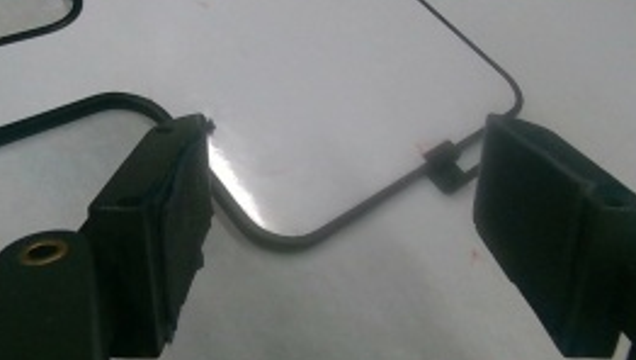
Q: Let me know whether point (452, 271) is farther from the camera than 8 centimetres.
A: Yep
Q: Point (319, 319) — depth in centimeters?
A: ~16.3 centimetres
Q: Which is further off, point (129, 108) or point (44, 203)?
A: Point (129, 108)
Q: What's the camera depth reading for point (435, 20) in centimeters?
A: ~26.7 centimetres
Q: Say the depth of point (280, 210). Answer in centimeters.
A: ~17.6 centimetres
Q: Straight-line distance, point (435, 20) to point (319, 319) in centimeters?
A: ~17.2 centimetres
